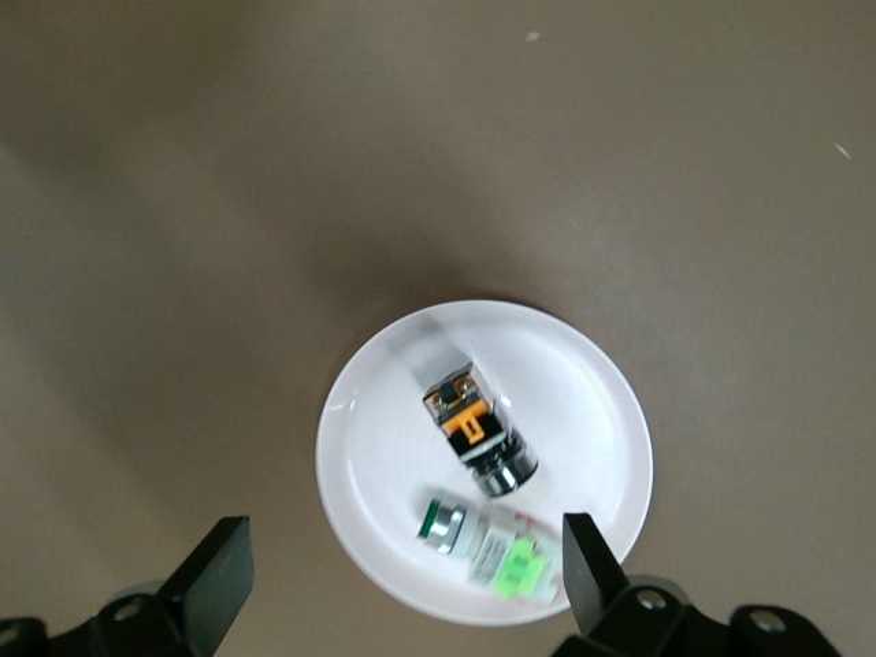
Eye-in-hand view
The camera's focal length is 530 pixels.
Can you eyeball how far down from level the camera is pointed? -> 80 deg
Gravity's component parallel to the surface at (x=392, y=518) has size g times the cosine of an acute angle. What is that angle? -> 84 deg
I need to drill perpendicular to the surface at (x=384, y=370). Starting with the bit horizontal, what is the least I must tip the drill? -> 71 deg
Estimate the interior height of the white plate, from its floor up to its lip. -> 0.011m
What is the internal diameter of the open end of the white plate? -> 0.172m
